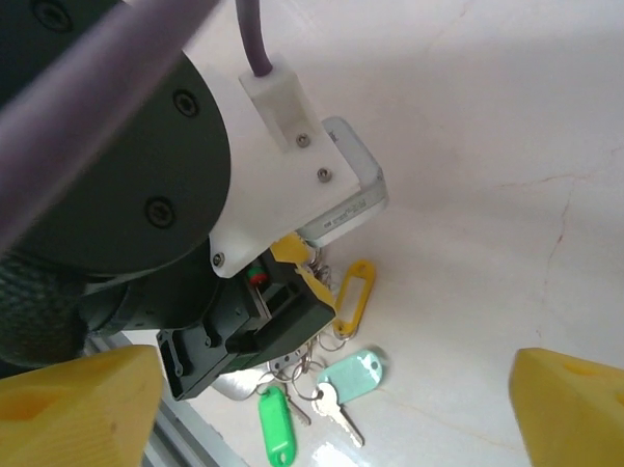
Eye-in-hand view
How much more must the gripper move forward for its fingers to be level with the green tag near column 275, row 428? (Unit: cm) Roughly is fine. 10 cm.
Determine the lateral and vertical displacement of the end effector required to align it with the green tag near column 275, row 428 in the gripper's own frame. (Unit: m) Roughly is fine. 0.04 m left; 0.16 m down.
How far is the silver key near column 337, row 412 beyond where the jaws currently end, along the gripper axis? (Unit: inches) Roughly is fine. 4 in.
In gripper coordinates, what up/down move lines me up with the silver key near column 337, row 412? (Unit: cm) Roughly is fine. 13 cm down.
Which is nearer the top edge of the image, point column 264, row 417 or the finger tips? The finger tips.
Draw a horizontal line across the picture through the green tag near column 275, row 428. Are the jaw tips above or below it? Above.
